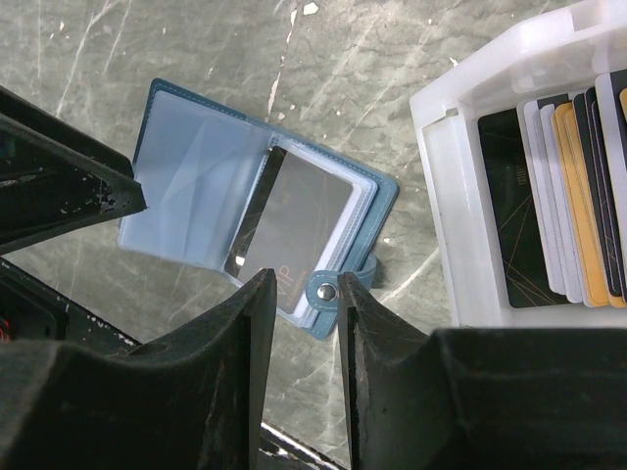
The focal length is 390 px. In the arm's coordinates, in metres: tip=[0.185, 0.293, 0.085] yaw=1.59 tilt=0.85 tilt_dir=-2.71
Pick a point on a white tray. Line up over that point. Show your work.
White tray: at (441, 196)
Going straight down, the gripper lands at: (366, 249)
Offset right in the picture ~ 0.043 m
Offset up in the picture ~ 0.030 m
Picture right, in the arm's axes = (cos(yaw), sin(yaw)) = (cos(1.59), sin(1.59)) = (-0.019, 1.000)
Picture up, in the arm's axes = (-sin(yaw), cos(yaw)) = (-1.000, -0.019)
Move = offset right * picture right + offset up * picture up = 0.043 * (-0.019, 1.000) + 0.030 * (-1.000, -0.019) = (-0.031, 0.042) m
Goal = tip + move = (0.185, 0.293) + (-0.031, 0.042) = (0.154, 0.335) m
Distance to move = sqrt((-0.031)**2 + 0.042**2) = 0.052 m
Lined up before the move (within 0.02 m)? 0.052 >= 0.02, so no
